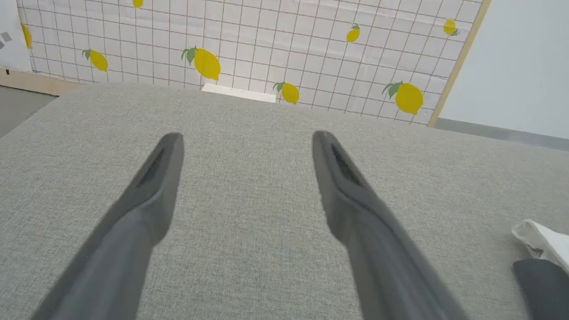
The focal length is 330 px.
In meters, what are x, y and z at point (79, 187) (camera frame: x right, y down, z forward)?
(-0.178, 0.025, 0.270)

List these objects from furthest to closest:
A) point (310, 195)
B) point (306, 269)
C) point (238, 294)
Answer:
1. point (310, 195)
2. point (306, 269)
3. point (238, 294)

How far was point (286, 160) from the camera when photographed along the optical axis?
35.0cm

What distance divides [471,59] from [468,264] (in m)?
1.007

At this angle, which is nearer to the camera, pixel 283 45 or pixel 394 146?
pixel 394 146

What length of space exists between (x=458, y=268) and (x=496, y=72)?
106.5 cm

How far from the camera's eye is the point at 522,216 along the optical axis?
0.342m

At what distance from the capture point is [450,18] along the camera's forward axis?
2.803 ft

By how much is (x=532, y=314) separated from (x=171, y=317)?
240mm

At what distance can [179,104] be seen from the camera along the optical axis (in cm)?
41.5

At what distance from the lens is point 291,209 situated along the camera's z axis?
29.3 centimetres

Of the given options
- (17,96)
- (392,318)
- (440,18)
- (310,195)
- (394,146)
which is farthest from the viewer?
(17,96)

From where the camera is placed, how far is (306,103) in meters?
0.986

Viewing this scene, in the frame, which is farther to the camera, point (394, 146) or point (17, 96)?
point (17, 96)

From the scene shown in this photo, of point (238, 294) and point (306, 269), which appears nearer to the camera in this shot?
point (238, 294)

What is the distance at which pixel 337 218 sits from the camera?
10.0 cm

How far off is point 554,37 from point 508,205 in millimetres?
1008

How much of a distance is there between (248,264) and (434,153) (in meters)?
0.272

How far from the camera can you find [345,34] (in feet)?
2.877

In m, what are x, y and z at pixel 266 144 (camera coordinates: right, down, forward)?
(-0.020, -0.018, 0.368)

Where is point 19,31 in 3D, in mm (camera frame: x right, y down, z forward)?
(-799, -385, 851)

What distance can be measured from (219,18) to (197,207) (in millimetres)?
718

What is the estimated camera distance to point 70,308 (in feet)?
0.182
